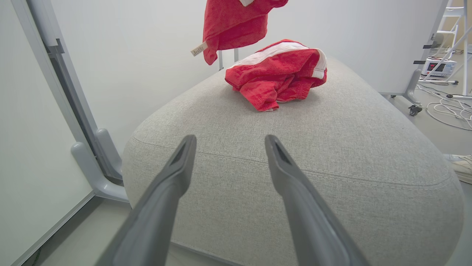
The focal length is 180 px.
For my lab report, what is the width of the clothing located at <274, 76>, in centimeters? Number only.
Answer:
15.7
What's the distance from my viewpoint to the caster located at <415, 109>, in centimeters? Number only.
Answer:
112.8
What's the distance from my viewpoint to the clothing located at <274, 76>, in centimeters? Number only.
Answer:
33.3
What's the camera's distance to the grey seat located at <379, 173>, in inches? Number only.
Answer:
8.4
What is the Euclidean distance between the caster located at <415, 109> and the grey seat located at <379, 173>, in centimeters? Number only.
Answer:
136.4
